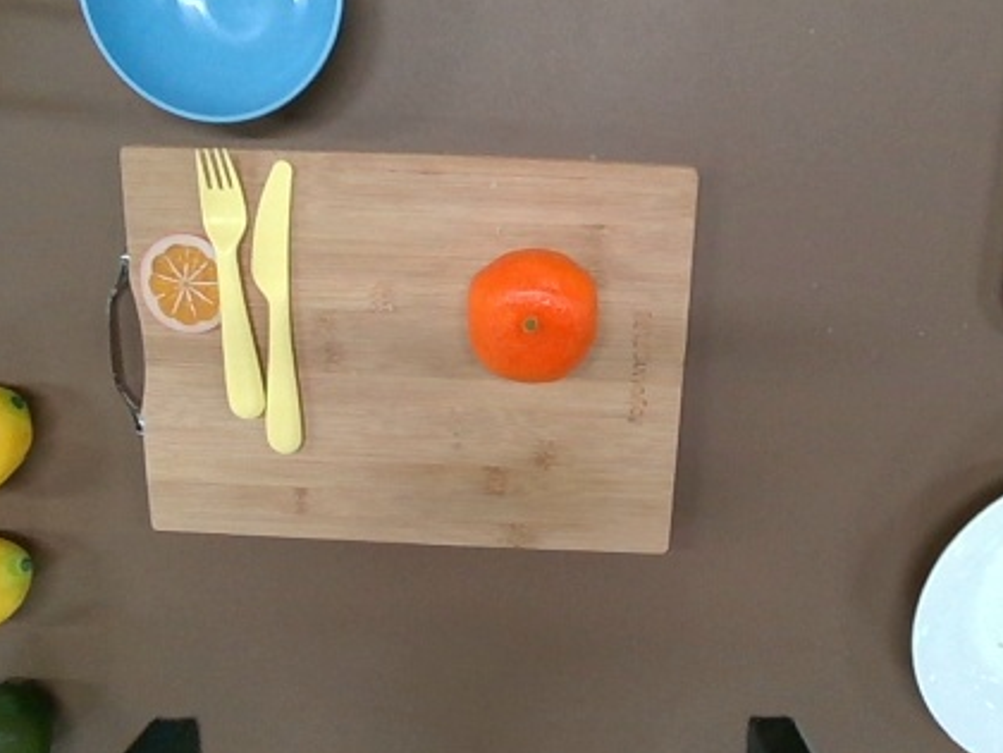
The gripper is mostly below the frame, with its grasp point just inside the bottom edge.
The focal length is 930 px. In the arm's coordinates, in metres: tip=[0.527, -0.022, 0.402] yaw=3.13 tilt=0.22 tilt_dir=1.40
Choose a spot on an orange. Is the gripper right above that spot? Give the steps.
Orange: pixel (531, 300)
Going straight down, the gripper lands at: (537, 314)
Offset right in the image: about -0.003 m
Offset up in the image: about 0.007 m
Image right, in the arm's axes = (cos(yaw), sin(yaw)) = (cos(3.13), sin(3.13)) = (-1.000, 0.012)
Image up, in the arm's axes = (-sin(yaw), cos(yaw)) = (-0.012, -1.000)
Move = offset right * image right + offset up * image up = -0.003 * (-1.000, 0.012) + 0.007 * (-0.012, -1.000) = (0.003, -0.007) m
Goal = tip + move = (0.527, -0.022) + (0.003, -0.007) = (0.530, -0.029) m
Distance to move = sqrt(0.003^2 + (-0.007)^2) = 0.008 m
Lined up (within 0.02 m)? 0.008 < 0.02, so yes
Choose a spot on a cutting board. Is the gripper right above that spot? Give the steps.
Cutting board: pixel (428, 450)
Going straight down, the gripper lands at: (537, 314)
Offset right in the image: about -0.069 m
Offset up in the image: about -0.097 m
Image right, in the arm's axes = (cos(yaw), sin(yaw)) = (cos(3.13), sin(3.13)) = (-1.000, 0.012)
Image up, in the arm's axes = (-sin(yaw), cos(yaw)) = (-0.012, -1.000)
Move = offset right * image right + offset up * image up = -0.069 * (-1.000, 0.012) + (-0.097) * (-0.012, -1.000) = (0.070, 0.096) m
Goal = tip + move = (0.527, -0.022) + (0.070, 0.096) = (0.597, 0.074) m
Distance to move = sqrt(0.070^2 + 0.096^2) = 0.119 m
Lined up (within 0.02 m)? 0.119 >= 0.02, so no
